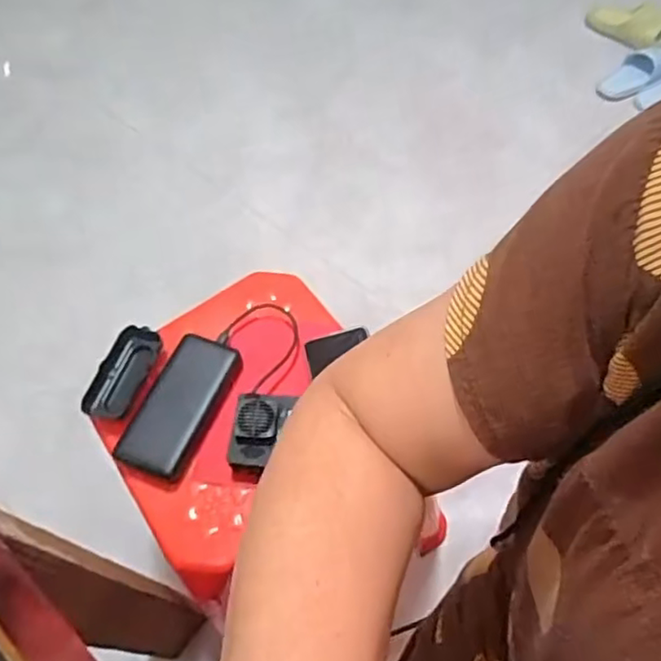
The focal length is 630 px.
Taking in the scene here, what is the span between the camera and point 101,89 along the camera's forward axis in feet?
4.936

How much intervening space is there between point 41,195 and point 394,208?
776 mm

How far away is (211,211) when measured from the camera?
140.3 centimetres

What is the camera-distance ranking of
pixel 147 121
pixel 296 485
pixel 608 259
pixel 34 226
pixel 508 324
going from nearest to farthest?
pixel 608 259
pixel 508 324
pixel 296 485
pixel 34 226
pixel 147 121

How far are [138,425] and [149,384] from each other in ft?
0.151

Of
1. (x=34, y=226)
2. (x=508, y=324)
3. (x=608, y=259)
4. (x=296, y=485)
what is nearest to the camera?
(x=608, y=259)

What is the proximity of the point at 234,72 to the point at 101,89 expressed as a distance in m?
0.505

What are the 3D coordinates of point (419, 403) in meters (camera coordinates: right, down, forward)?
(0.039, 0.031, 0.269)

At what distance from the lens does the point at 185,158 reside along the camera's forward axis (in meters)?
1.452

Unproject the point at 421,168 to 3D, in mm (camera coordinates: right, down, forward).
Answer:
(238, -422, 1592)

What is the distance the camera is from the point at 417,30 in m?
2.105

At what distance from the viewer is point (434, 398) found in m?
0.267

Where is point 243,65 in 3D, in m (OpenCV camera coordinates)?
(-0.268, -0.826, 1.927)

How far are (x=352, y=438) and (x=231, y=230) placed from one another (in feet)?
3.774

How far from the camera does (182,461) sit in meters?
0.666

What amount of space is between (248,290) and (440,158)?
1.008 m

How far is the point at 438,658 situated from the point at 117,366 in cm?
44.5

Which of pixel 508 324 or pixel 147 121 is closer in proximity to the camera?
pixel 508 324

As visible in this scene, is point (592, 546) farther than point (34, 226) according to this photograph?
No

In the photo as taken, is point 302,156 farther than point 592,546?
Yes

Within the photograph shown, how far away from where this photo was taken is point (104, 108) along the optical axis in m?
1.440

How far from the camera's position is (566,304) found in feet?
0.753

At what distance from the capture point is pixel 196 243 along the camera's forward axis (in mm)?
1357
